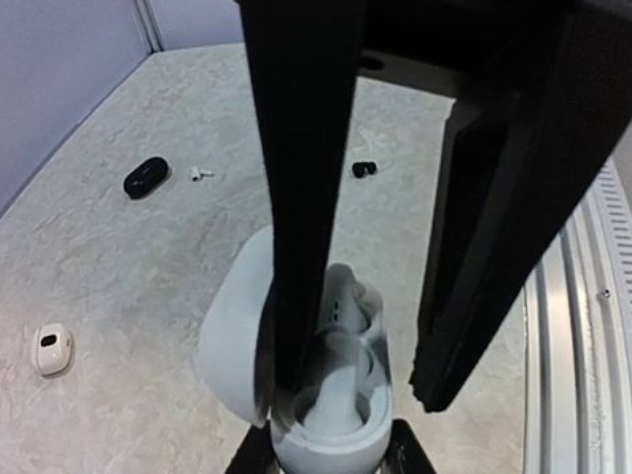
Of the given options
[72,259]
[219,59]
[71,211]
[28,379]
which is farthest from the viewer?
[219,59]

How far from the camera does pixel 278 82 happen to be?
59 millimetres

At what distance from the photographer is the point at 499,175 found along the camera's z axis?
0.07 meters

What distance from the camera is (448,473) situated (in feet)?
0.92

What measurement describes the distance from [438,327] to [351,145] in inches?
18.91

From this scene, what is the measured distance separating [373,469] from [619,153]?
1.776ft

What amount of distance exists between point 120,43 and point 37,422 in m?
0.78

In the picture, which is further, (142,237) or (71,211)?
(71,211)

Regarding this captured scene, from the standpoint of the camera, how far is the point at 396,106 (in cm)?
58.7

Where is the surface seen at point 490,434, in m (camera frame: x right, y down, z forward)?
(0.125, 0.145, 0.292)

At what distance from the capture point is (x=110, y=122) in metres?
0.70

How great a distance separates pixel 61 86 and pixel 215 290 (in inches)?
22.19

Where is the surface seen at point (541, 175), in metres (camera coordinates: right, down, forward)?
(0.033, -0.009, 0.061)

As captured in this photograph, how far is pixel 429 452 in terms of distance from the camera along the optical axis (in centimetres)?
29.3

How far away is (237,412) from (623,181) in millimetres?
512

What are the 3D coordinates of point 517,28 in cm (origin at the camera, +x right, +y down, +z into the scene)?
(3.6, -3.7, 6.9)

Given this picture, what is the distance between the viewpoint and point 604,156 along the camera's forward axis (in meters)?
0.06

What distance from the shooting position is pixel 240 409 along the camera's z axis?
76 millimetres

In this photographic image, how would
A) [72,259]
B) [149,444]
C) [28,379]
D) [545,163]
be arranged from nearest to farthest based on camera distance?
[545,163]
[149,444]
[28,379]
[72,259]

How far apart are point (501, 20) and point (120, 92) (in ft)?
2.82

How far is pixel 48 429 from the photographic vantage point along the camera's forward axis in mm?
343

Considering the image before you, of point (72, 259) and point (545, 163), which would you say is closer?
point (545, 163)

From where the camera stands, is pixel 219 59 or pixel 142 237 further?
pixel 219 59
